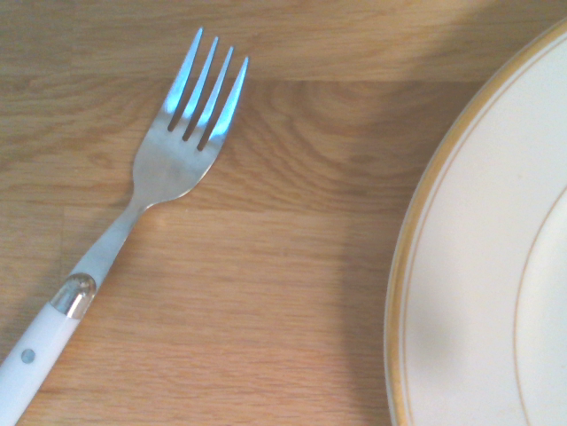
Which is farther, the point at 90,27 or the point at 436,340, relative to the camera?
the point at 90,27

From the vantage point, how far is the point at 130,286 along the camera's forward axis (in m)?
0.207

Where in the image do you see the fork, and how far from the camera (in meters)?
(177, 151), 0.207 meters

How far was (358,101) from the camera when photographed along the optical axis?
0.208 m

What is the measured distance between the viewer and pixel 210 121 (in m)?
0.210

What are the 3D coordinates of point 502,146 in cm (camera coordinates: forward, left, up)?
(18.3, -7.4, 2.1)

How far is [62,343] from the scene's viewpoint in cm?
19.6

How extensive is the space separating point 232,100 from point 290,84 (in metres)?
0.023

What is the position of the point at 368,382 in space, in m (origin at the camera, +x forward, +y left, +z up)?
(0.201, -0.031, -0.065)

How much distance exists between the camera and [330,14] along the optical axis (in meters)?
0.211

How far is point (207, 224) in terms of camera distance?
20.8 cm

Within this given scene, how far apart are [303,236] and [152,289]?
0.061 m

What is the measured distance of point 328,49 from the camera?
0.210m

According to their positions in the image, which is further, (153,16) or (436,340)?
(153,16)

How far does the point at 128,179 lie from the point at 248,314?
0.230 ft

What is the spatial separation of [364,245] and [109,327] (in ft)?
0.336

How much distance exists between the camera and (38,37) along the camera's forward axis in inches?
8.45
